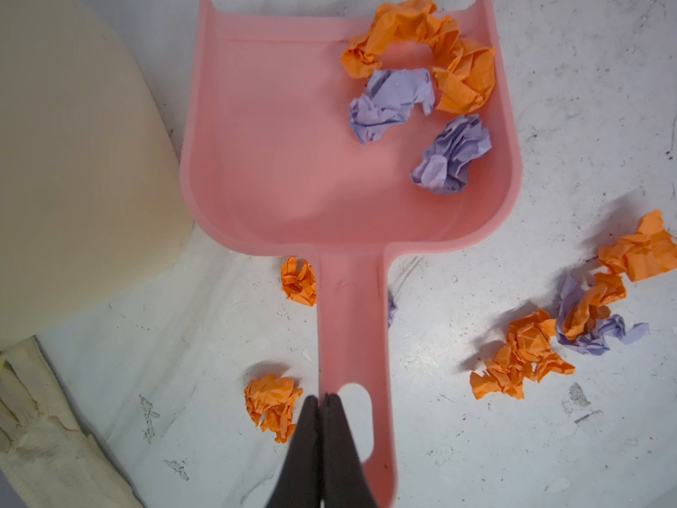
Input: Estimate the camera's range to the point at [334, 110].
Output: 5.8 in.
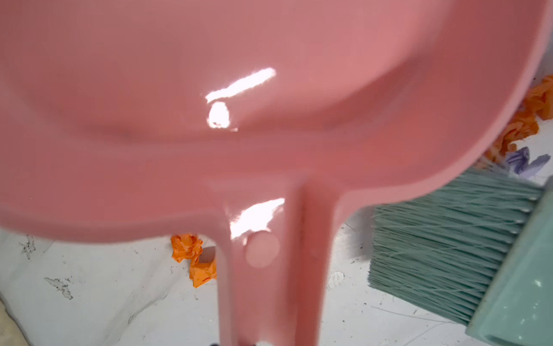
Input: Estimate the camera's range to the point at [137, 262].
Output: 9.0 in.
